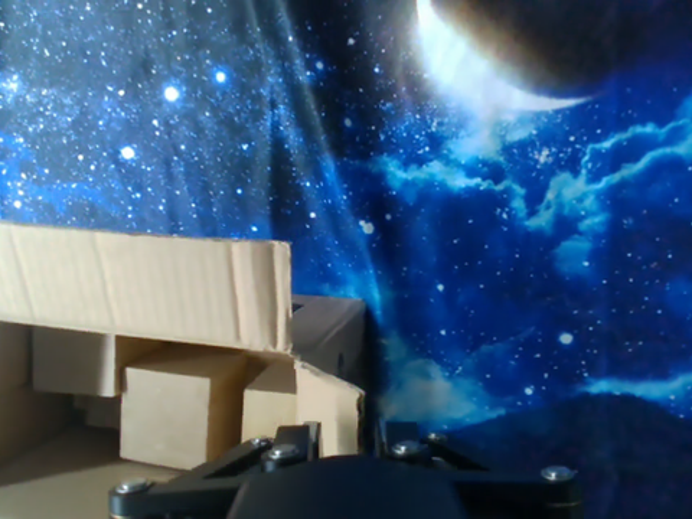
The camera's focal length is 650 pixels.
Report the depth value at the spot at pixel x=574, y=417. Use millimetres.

407 millimetres.

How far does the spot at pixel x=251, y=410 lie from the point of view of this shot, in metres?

0.385 metres.

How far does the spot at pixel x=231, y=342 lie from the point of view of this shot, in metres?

0.300 metres.

